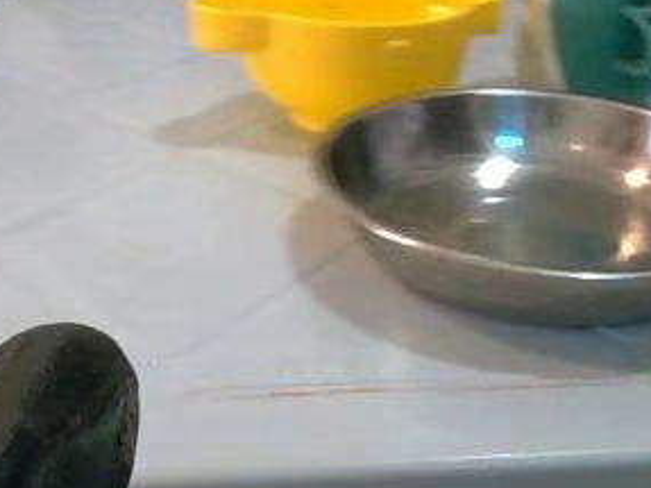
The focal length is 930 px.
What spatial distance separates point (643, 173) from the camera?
0.358 meters

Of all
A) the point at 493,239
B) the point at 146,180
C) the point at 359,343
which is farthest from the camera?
the point at 146,180

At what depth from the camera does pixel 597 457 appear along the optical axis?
23.1 cm

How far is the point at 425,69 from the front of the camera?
394 mm

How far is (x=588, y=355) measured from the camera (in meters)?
0.271

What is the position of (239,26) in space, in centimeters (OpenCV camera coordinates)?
(-3.5, -8.9, 39.6)

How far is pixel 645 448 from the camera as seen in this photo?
23.3 cm

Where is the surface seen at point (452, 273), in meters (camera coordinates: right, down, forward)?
(0.038, 0.009, 0.272)

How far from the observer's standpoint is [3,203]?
0.372 m

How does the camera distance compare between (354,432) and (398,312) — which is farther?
(398,312)

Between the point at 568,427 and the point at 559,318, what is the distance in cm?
4.4

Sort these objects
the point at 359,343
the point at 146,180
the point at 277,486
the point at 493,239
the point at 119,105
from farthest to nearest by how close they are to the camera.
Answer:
the point at 119,105 → the point at 146,180 → the point at 493,239 → the point at 359,343 → the point at 277,486

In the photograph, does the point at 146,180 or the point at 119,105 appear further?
the point at 119,105

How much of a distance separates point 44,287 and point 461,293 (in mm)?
137

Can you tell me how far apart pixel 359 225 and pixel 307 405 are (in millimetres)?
67

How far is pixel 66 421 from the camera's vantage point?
81mm

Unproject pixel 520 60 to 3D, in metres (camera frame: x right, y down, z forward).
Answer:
(0.097, -0.090, 0.463)

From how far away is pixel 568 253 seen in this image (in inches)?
12.64

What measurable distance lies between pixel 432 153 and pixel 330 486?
0.586 feet

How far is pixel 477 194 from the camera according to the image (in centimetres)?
35.5

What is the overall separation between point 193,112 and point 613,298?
10.40 inches

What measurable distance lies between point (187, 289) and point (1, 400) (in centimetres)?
22.8

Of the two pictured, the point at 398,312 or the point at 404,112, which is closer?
the point at 398,312
